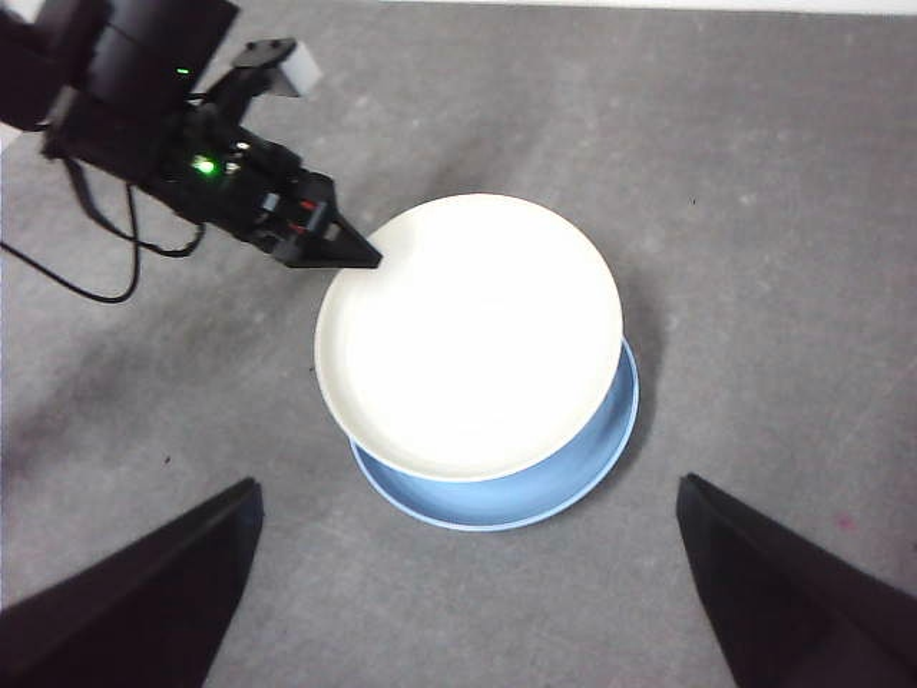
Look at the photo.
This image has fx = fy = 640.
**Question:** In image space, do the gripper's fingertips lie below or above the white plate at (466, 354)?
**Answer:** Below

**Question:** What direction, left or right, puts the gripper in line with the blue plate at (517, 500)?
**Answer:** Right

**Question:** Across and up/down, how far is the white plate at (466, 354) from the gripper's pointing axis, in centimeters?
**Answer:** Left by 0.3 cm; down by 9.1 cm

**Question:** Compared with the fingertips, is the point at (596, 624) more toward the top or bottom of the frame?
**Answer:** Bottom

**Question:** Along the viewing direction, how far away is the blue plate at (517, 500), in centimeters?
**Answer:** 40.6 cm

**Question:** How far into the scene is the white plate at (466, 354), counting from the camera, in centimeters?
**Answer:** 43.0 cm

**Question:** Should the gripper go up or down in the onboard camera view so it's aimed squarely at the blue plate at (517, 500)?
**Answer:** Down

